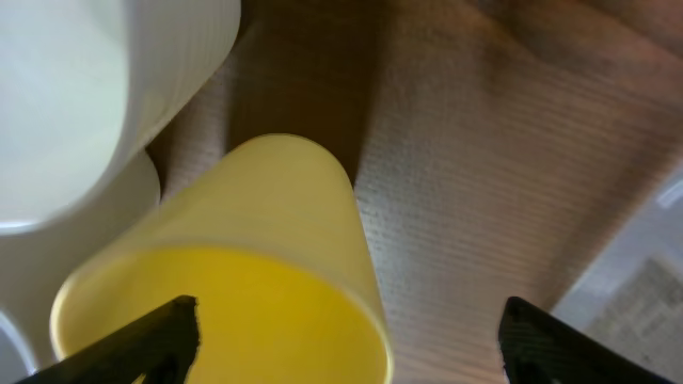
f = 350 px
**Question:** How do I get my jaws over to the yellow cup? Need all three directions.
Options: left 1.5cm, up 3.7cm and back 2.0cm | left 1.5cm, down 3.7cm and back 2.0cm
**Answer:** left 1.5cm, up 3.7cm and back 2.0cm

